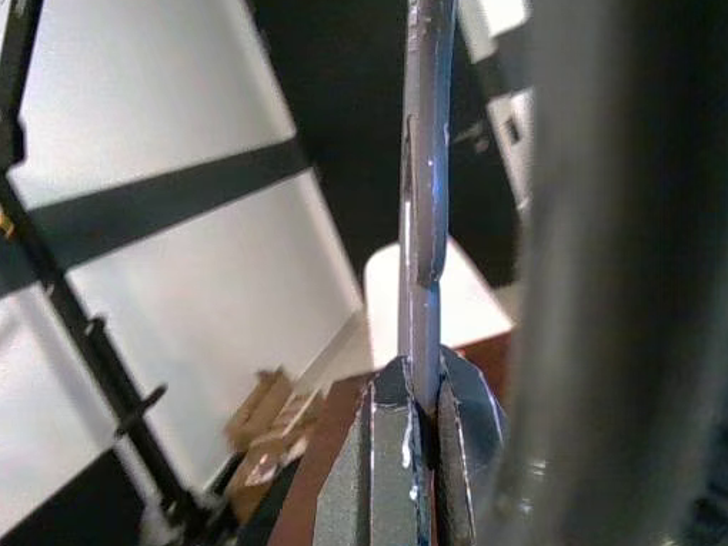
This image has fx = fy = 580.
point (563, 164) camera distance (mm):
64
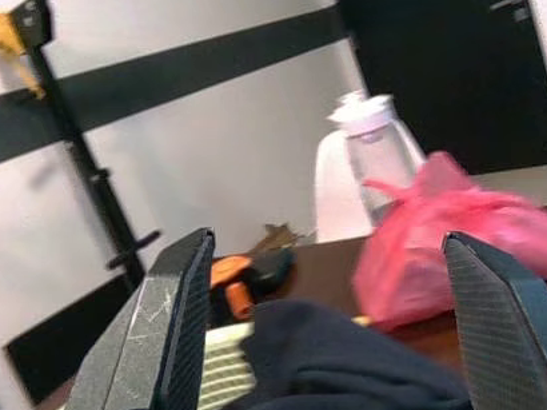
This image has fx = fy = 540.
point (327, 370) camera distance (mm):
291
